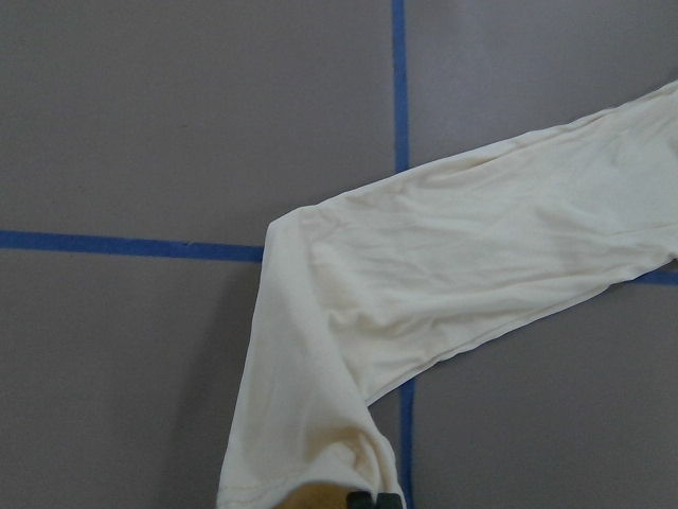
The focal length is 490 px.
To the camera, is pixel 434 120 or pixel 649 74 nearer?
pixel 434 120

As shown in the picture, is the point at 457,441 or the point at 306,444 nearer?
the point at 306,444

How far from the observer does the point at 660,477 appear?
0.988 ft

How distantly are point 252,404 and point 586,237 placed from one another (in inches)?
9.70

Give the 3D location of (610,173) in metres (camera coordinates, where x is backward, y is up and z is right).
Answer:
(-0.358, 0.061, 0.197)

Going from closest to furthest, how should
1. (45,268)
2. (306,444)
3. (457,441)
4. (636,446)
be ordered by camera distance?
(306,444)
(45,268)
(457,441)
(636,446)

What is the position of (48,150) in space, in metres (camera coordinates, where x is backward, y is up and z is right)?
(-0.282, 0.061, -0.167)

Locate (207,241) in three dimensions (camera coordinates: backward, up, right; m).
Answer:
(-0.285, 0.009, -0.076)

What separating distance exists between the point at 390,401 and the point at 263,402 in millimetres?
77

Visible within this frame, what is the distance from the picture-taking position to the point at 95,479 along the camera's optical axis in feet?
0.782

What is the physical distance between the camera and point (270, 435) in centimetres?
23.6

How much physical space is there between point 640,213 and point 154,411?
0.344 m

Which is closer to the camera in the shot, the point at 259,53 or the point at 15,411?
the point at 15,411

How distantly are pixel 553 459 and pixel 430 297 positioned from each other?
0.120 meters

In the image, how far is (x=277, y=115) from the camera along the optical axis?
0.317m

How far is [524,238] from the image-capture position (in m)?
0.326

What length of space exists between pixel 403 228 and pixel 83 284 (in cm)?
18.6

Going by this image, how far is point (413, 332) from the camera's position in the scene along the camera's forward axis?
0.953 ft

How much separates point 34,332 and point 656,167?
16.70 inches

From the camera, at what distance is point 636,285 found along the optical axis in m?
0.336

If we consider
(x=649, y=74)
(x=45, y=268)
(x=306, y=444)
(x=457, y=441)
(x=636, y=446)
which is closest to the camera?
(x=306, y=444)

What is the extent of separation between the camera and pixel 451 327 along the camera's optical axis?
29.8cm

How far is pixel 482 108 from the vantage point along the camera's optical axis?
352 mm
